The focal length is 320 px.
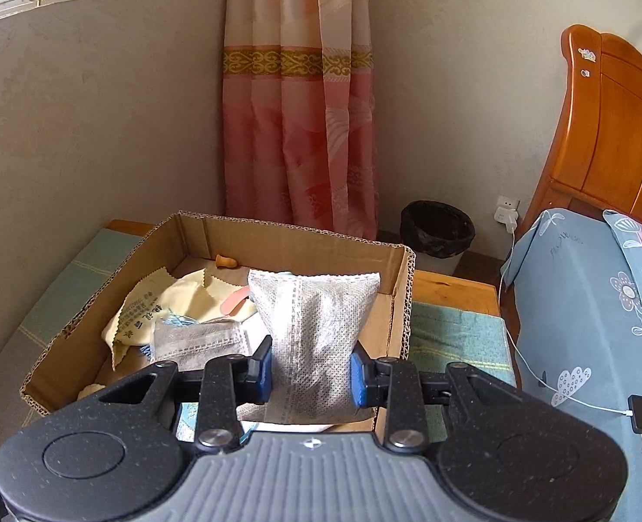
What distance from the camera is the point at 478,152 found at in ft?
3.15

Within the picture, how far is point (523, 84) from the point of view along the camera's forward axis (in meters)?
0.77

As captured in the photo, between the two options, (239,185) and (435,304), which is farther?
(239,185)

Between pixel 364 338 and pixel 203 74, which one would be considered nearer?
pixel 364 338

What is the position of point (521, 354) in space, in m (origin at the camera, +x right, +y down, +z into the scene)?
(0.550, 0.252, 0.738)

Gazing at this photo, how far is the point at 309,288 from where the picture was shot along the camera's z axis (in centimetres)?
13.4

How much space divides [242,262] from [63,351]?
0.21m

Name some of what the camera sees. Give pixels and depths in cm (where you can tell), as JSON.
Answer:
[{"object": "blue cover", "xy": [593, 314]}, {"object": "wooden headboard", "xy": [614, 136]}, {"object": "black waste bin", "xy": [438, 232]}, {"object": "box", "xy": [393, 314]}, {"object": "pink curtain", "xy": [297, 123], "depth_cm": 66.6}]

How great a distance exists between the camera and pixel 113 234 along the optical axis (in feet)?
1.31

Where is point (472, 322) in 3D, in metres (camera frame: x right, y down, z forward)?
(0.163, 0.065, 0.318)

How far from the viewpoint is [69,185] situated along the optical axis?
1.106 ft

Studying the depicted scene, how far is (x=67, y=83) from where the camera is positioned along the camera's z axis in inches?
10.84

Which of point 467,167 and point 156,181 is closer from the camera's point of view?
point 156,181

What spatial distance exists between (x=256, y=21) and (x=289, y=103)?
0.20 m

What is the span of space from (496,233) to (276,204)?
84.9 cm

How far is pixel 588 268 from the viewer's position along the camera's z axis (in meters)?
0.59

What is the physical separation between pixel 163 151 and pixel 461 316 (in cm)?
55.8

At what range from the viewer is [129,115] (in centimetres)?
41.6
